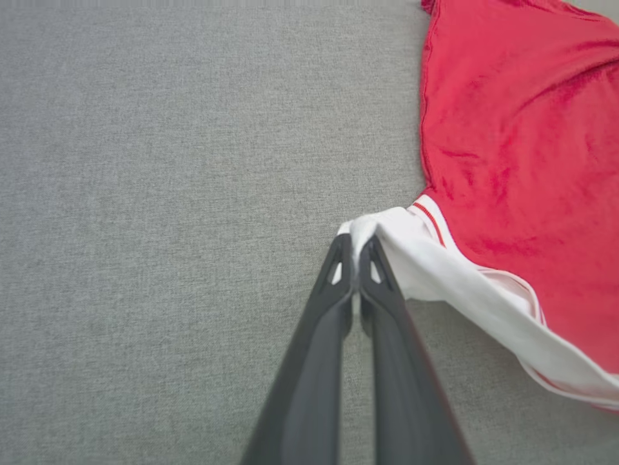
Query: Which is the far one, the spot at (12, 98) or the garment located at (576, 194)? Reply in plain English.
Result: The spot at (12, 98) is more distant.
Query: depth from camera for the spot at (305, 332)
Reply in plain English.
Result: Looks like 6.9 centimetres.
Query: Quick one: the spot at (245, 17) nearer the lens than the spot at (2, 150)?
Result: no
Query: How far is the spot at (225, 147) from where the picture was taken? Reply in plain English.
Result: Looks like 21.5 centimetres.
Query: Estimate the camera's range to the spot at (161, 196). Reply in plain English.
Result: The depth is 20.3 centimetres.
Query: Give me the depth of the spot at (445, 175). Reply in plain English.
Result: I'd estimate 20.3 centimetres.
Query: Straight-line distance, the spot at (12, 98) to the spot at (161, 196)? Reply in plain English.
Result: Just about 15.0 centimetres.
